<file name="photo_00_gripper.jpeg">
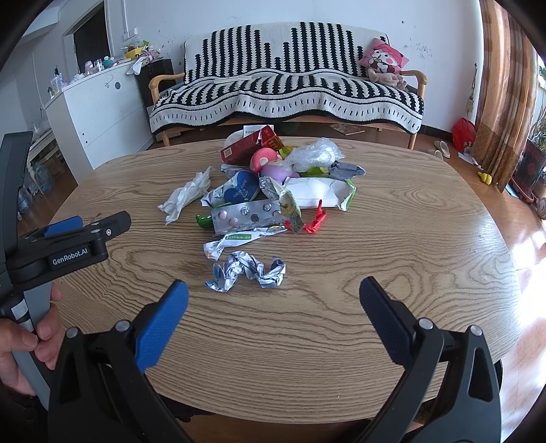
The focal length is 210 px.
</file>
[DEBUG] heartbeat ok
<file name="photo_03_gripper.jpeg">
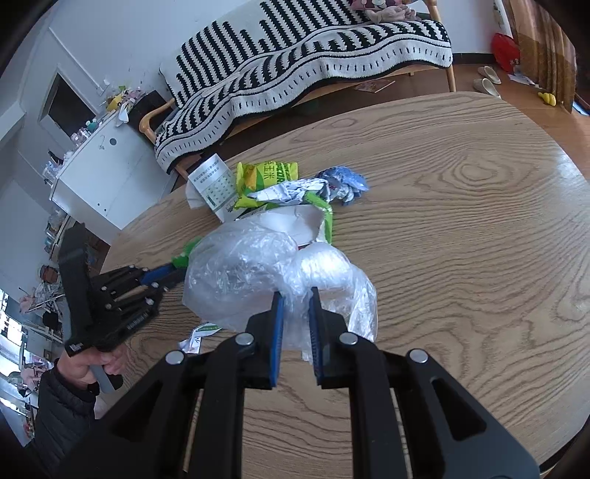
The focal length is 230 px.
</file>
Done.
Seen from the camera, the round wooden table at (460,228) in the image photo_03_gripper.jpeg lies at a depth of 6.6 inches.
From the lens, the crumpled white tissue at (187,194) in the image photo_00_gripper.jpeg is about 12.9 inches away.
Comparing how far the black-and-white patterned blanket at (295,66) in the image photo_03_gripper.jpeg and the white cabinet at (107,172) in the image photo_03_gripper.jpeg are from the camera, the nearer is the black-and-white patterned blanket.
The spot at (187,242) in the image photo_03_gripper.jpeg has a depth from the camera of 13.8 inches.
